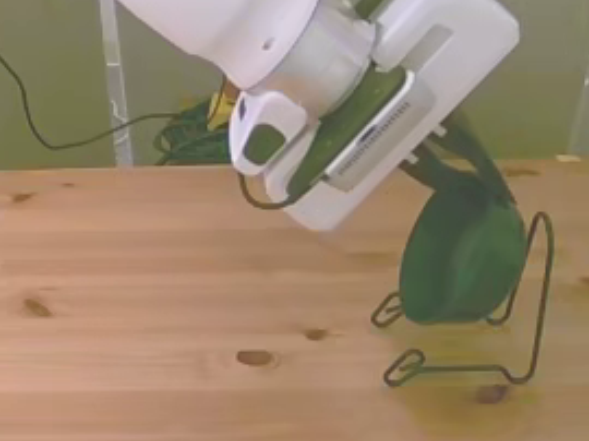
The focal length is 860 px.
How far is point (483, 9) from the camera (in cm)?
53.2
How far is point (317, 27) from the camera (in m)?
0.519
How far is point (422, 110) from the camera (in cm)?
57.1
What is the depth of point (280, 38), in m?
0.516
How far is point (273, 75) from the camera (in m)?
0.528
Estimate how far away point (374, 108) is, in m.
0.573
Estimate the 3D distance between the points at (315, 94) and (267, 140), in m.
0.049
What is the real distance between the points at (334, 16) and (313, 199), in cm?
13.8
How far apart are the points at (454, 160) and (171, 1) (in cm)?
23.4
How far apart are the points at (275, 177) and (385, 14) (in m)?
0.129
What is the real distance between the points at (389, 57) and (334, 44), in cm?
4.6
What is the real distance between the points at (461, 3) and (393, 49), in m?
0.048
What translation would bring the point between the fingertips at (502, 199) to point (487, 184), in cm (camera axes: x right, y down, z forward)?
-1.8, -1.0, -2.1
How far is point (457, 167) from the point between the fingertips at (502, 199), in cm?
4.6
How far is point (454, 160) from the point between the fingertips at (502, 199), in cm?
6.1
